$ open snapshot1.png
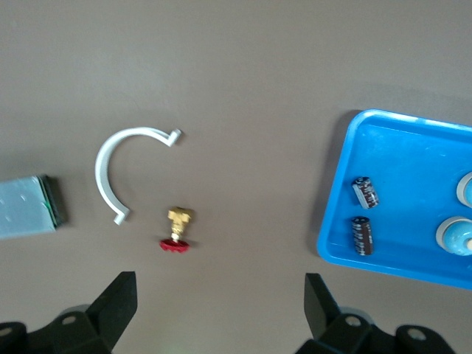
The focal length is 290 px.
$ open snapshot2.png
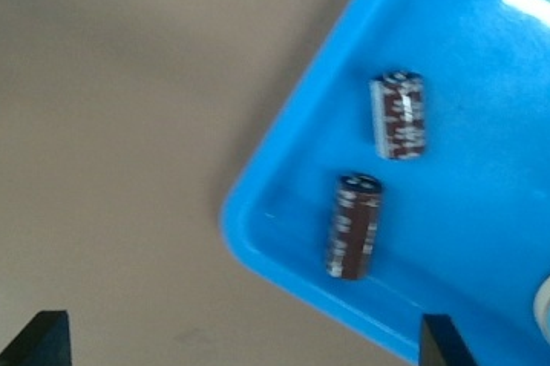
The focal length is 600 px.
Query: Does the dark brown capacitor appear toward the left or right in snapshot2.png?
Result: right
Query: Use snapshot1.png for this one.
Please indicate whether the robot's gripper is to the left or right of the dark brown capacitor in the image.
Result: left
